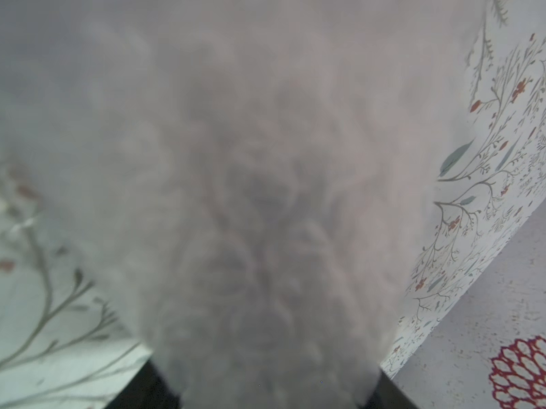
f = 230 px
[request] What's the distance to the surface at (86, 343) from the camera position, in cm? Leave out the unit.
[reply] 6.9
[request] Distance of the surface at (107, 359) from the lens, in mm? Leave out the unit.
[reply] 75
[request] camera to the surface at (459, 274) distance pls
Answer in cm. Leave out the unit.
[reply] 28.8
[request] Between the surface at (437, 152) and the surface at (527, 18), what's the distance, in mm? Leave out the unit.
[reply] 67
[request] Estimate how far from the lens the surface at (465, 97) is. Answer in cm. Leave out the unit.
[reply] 12.5
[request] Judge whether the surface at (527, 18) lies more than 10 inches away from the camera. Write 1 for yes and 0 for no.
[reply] 0
